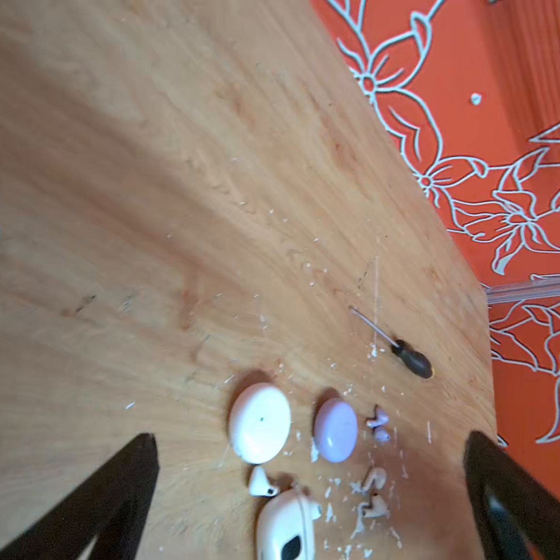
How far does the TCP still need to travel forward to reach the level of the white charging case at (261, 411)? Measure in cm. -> Roughly 9.6 centimeters.
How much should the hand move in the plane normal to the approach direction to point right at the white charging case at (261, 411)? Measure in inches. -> 1.2 inches to the left, 3.8 inches down.
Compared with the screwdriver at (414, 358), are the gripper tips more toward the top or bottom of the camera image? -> Bottom.
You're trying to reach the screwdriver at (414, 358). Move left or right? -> Right.
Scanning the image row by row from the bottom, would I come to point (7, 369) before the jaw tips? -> No.
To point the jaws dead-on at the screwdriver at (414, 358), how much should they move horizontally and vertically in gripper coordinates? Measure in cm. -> 14.7 centimeters to the right, 20.1 centimeters down.
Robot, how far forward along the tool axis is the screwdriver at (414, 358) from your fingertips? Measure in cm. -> Roughly 26.4 centimeters.
